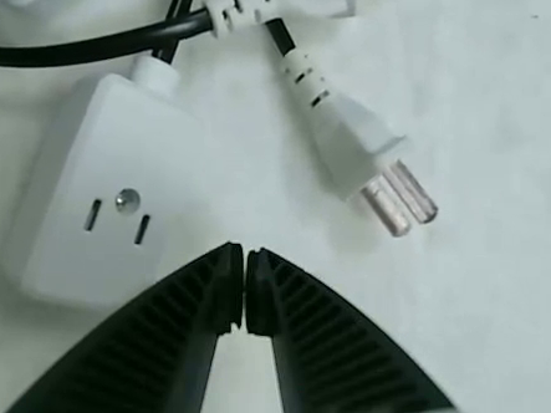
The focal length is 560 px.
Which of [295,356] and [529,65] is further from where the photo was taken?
[529,65]

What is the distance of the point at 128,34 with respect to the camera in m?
0.12

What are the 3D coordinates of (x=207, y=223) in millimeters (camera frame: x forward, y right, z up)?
(143, -17, -4)

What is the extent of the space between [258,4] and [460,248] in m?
0.08

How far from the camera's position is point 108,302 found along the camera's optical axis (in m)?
0.12

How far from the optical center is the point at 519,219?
0.15 m

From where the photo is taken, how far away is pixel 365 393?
86mm

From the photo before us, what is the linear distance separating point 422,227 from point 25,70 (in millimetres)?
108

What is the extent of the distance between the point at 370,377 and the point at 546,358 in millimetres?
90

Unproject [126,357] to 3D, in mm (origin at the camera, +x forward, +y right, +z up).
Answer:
(94, -25, -25)

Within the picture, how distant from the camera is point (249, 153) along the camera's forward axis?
143 millimetres

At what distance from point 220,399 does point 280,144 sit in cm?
6.7

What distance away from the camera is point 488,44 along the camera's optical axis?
14.9 centimetres

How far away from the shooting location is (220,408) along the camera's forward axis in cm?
14.5

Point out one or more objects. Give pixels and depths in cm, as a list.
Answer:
- white outlet socket (105, 208): 11.6 cm

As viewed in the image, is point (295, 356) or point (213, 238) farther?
point (213, 238)

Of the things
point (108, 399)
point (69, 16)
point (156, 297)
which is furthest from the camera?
point (69, 16)

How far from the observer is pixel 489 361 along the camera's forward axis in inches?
6.03
